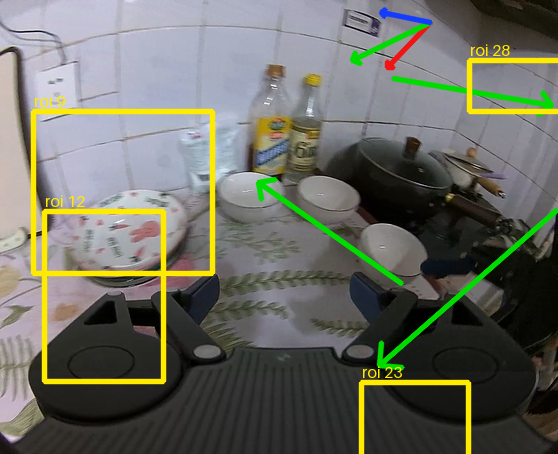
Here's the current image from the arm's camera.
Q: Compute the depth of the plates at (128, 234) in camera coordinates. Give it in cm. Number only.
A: 39.9
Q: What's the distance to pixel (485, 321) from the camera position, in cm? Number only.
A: 6.1
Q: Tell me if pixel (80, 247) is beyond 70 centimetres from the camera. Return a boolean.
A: False
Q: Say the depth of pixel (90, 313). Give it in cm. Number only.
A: 6.7
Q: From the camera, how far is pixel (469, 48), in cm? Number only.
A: 64.8
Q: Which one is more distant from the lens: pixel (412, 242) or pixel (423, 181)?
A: pixel (423, 181)
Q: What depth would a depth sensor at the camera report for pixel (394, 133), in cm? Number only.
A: 75.9
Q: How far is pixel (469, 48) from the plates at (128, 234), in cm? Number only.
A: 124.2
